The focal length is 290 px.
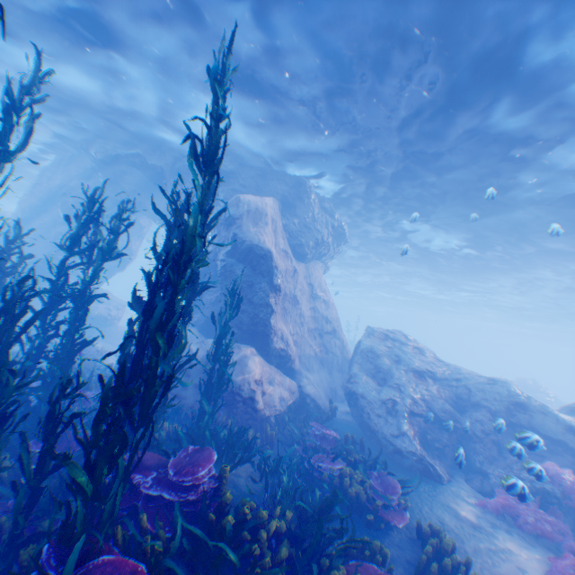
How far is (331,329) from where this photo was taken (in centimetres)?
1611

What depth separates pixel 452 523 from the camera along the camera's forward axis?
7.20m

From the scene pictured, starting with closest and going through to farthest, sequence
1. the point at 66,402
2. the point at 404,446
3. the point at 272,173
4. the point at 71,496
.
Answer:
the point at 71,496 → the point at 66,402 → the point at 404,446 → the point at 272,173

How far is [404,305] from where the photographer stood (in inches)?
2156

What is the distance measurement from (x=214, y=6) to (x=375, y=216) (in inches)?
546

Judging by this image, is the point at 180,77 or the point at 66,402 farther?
the point at 180,77

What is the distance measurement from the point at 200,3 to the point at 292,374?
12806mm

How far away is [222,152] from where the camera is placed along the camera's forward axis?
4.78m

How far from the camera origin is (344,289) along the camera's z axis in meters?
52.3

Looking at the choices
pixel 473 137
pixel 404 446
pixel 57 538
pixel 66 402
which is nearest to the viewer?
pixel 57 538

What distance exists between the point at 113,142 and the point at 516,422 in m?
24.5

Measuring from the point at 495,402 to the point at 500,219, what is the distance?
10.2 metres

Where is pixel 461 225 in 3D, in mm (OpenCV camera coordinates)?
(10658, -3773, 17625)

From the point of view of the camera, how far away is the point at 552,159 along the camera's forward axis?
10.8 meters

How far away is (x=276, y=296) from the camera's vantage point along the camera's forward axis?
11.3m

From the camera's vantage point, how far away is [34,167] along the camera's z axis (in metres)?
25.2

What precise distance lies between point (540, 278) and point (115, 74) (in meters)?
31.2

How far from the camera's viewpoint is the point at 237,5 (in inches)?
313

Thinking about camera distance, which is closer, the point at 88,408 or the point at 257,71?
the point at 88,408

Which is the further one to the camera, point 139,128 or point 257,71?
point 139,128

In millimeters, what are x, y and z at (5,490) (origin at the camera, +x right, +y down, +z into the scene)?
(-4933, 3564, 5035)

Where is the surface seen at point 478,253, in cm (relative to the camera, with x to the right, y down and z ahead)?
(1417, -250, 2134)

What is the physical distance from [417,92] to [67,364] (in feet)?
41.5
